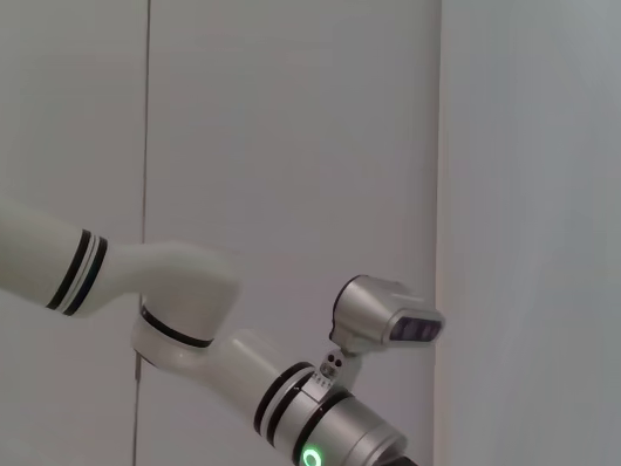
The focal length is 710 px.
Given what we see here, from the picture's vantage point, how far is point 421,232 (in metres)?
0.905

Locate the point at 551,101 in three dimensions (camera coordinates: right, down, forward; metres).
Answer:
(0.251, -0.138, 0.739)

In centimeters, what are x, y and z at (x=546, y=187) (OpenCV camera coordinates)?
(24.7, -4.7, 73.9)

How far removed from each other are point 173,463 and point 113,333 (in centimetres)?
15.8

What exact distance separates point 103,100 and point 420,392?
51.5cm

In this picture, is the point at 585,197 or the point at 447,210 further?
the point at 447,210

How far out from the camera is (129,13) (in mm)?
781

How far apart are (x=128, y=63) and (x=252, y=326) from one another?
0.322 meters

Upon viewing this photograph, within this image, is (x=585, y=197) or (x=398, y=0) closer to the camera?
(x=585, y=197)

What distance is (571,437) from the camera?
696mm

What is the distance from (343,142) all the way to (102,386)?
393 millimetres

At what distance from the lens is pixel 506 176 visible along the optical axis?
80.0 cm

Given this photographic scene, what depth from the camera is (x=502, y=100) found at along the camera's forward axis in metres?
0.812

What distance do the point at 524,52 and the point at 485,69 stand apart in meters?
0.066

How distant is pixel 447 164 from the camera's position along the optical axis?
906 mm

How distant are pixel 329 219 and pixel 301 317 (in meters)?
0.124

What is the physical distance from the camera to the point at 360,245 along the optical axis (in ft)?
2.868

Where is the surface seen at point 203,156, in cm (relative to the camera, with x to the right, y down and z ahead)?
(-12.1, -8.7, 80.6)

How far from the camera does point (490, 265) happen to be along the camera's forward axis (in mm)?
819

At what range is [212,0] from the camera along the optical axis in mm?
813
